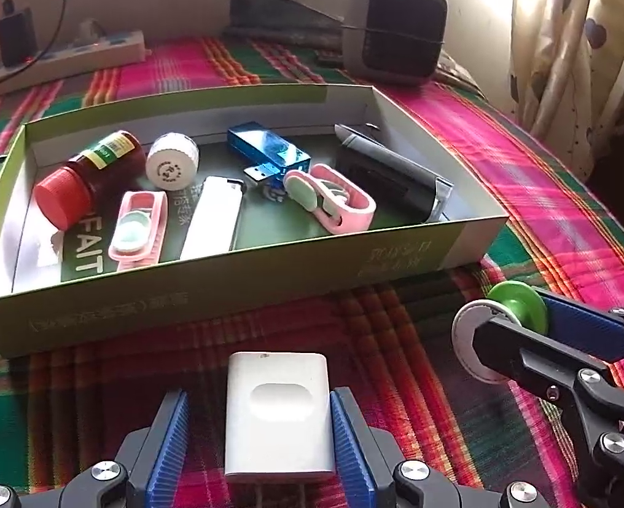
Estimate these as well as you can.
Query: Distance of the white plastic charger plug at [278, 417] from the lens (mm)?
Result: 103 millimeters
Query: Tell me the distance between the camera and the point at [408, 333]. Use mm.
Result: 157 millimeters
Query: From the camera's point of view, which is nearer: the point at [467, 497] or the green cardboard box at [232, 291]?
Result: the point at [467, 497]
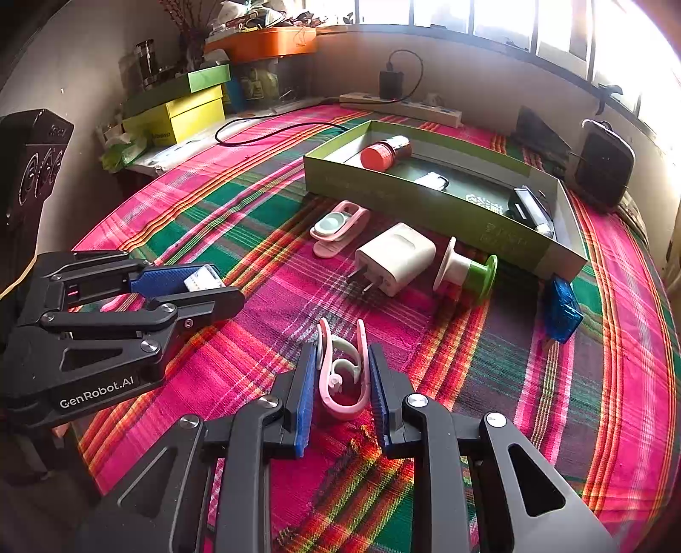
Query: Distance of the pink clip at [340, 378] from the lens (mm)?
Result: 109 millimeters
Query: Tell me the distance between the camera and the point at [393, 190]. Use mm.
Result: 180 millimeters
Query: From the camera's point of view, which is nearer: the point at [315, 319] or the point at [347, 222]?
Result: the point at [315, 319]
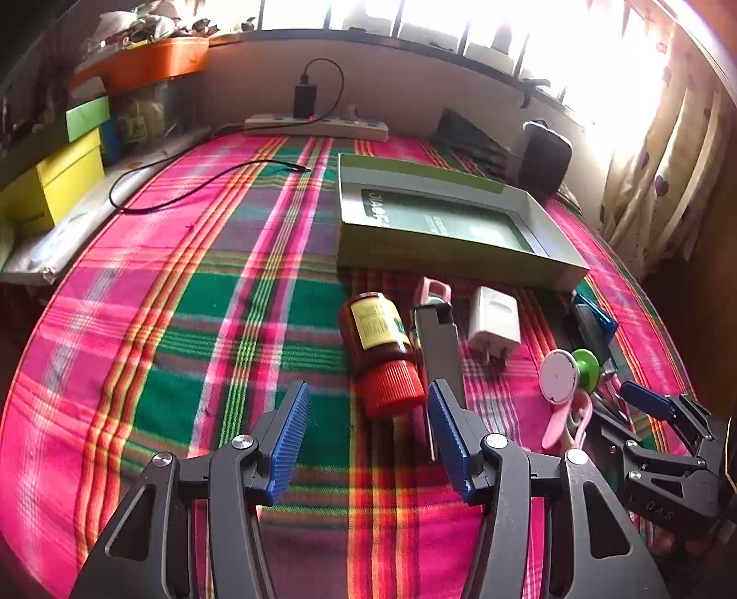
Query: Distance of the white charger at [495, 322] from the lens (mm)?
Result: 161 millimeters
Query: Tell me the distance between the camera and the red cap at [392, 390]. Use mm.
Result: 113 millimeters
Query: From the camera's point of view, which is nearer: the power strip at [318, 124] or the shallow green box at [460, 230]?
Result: the shallow green box
